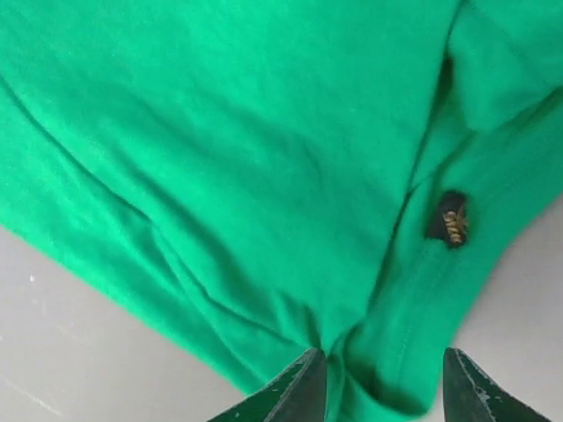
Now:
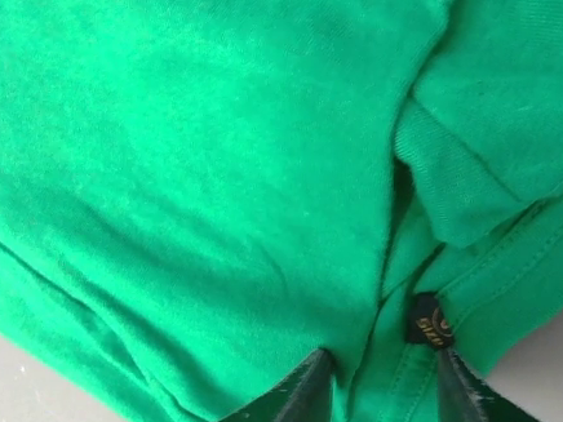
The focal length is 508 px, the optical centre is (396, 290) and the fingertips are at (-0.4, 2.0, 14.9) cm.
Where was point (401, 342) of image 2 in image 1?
[421, 237]
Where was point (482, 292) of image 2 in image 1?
[496, 182]
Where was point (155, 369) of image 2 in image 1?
[190, 259]
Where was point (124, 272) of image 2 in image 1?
[173, 162]
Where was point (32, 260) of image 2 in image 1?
[79, 150]
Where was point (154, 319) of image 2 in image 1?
[197, 209]
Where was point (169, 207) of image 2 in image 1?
[223, 103]
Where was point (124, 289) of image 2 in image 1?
[171, 179]
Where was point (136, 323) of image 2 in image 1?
[178, 213]
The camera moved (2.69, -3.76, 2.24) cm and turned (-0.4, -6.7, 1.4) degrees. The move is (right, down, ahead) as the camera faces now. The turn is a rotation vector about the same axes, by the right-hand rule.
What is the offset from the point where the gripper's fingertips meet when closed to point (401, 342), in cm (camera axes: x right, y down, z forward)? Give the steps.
In image 1: (421, 237)
Lens distortion: small
With the camera's turn undone = (421, 237) rotated by (0.4, 6.7, -1.4) degrees = (480, 231)
Shift in y = 231 - 342 = -111 px
Pixels from centre = 231 - 290 = -59 px
Depth = (focal length · move down - pixels from centre · move ahead) / shift = (508 · (-3.76) - (-59) · 2.24) / (-111) = (-1910.08 - (-132.16)) / (-111) = -1777.92 / (-111) = 16.0 cm
Right of the camera = (x - centre x) · depth / focal length = (401 - 396) · 16.0 / 508 = 0.2 cm
Down from the camera = (y - centre y) · depth / focal length = (342 - 290) · 16.0 / 508 = 1.6 cm
From the fingertips = (right, down, depth) - fingertips = (0.2, 1.6, 16.0) - (-0.4, 2.0, 14.9) = (0.6, -0.4, 1.1) cm
Between the fingers? maybe
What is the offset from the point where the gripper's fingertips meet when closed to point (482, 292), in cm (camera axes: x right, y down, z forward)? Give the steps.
In image 1: (496, 182)
Lens distortion: small
With the camera's turn undone = (496, 182) rotated by (0.4, 6.7, -1.4) degrees = (557, 172)
Shift in y = 172 - 292 = -120 px
Pixels from centre = 172 - 290 = -118 px
Depth = (focal length · move down - pixels from centre · move ahead) / shift = (508 · (-3.76) - (-118) · 2.24) / (-120) = (-1910.08 - (-264.32)) / (-120) = -1645.76 / (-120) = 13.7 cm
Right of the camera = (x - centre x) · depth / focal length = (482 - 396) · 13.7 / 508 = 2.3 cm
Down from the camera = (y - centre y) · depth / focal length = (292 - 290) · 13.7 / 508 = 0.1 cm
From the fingertips = (right, down, depth) - fingertips = (2.3, 0.1, 13.7) - (-0.4, 2.0, 14.9) = (2.7, -1.9, -1.2) cm
Between the fingers? no
